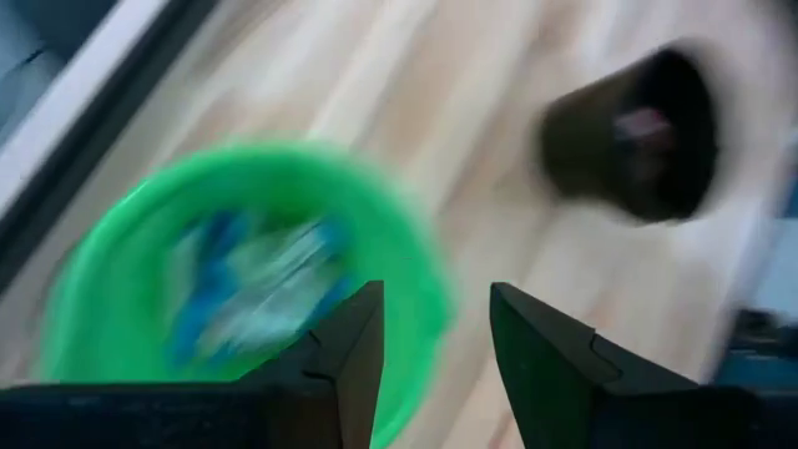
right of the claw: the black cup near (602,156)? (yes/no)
yes
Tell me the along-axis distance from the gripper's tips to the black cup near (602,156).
224 millimeters
